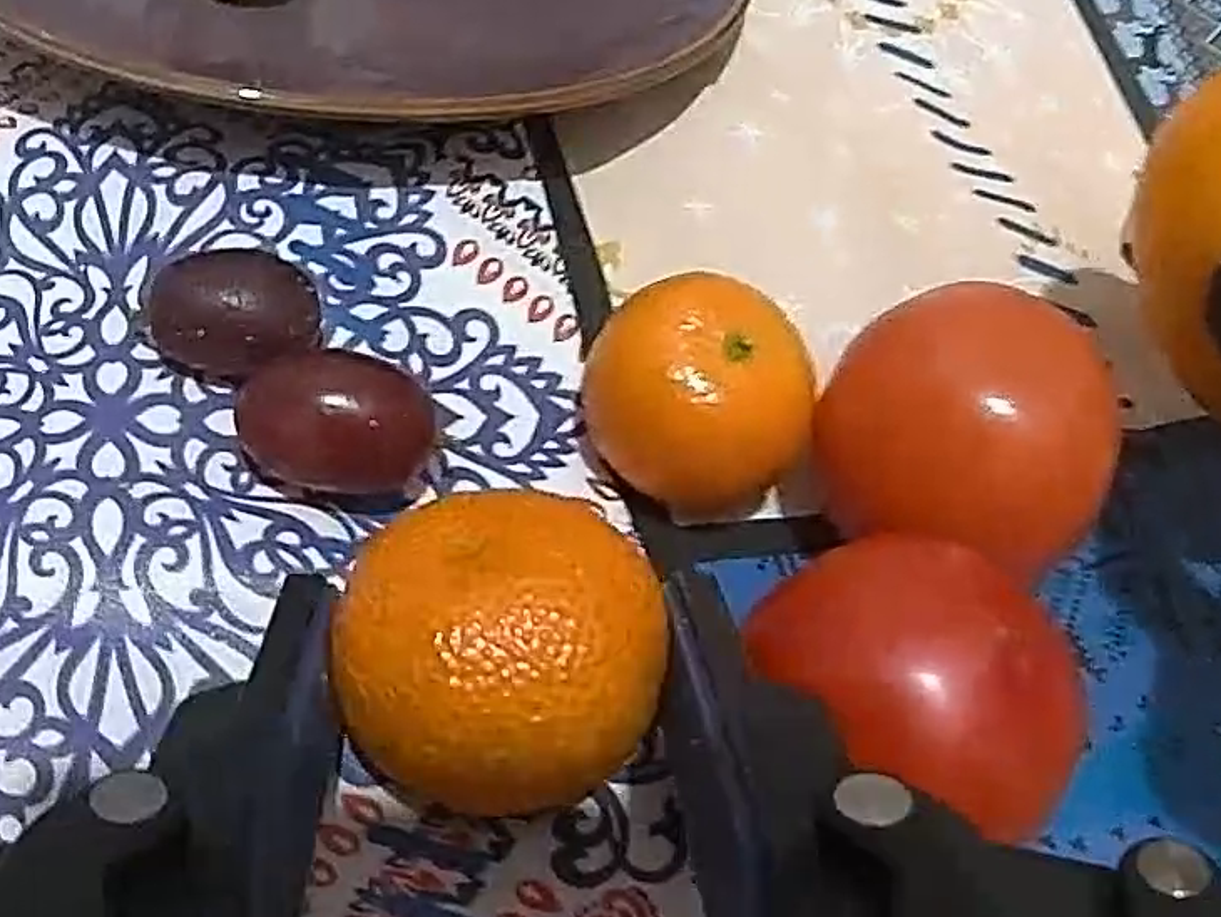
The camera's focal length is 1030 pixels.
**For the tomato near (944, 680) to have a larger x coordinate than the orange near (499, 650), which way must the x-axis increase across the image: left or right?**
right

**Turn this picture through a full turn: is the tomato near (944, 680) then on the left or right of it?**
right

